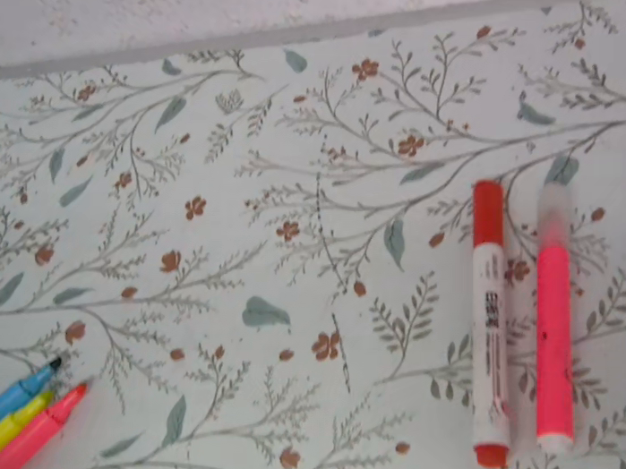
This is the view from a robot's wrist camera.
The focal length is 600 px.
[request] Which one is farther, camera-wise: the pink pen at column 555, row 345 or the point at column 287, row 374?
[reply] the point at column 287, row 374
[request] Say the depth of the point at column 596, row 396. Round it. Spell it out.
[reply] twenty-seven centimetres
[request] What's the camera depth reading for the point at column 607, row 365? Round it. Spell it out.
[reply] twenty-seven centimetres
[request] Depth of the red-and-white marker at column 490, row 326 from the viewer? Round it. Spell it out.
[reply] twenty-nine centimetres
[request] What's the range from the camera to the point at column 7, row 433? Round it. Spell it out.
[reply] thirty-four centimetres
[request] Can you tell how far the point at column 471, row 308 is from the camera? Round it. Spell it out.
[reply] thirty-one centimetres
